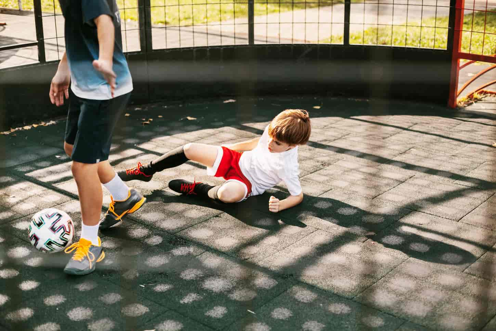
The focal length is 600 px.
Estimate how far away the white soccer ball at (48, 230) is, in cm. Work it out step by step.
Endpoints: (27, 230), (74, 230)
True size ~ 28.4 cm
Size in pixels = 74 - 27 = 47 px
Distance from the camera = focal length * true size / size in pixels = 600 * 28.4 / 47 = 362.6 cm
